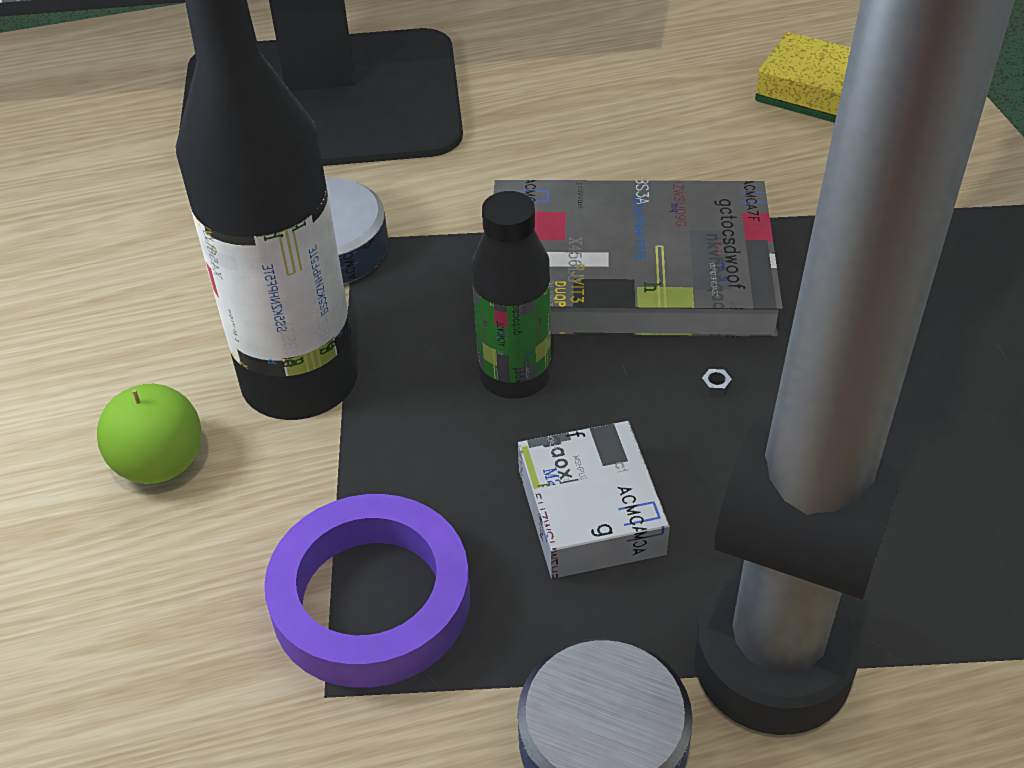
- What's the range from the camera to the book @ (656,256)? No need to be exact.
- about 86 centimetres
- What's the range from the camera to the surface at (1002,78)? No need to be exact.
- about 255 centimetres
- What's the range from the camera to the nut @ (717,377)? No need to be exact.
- about 81 centimetres
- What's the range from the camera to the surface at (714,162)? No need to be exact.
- about 96 centimetres
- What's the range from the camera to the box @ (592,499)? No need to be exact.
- about 72 centimetres
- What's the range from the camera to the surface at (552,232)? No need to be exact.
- about 88 centimetres
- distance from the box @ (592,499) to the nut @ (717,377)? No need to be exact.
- about 14 centimetres
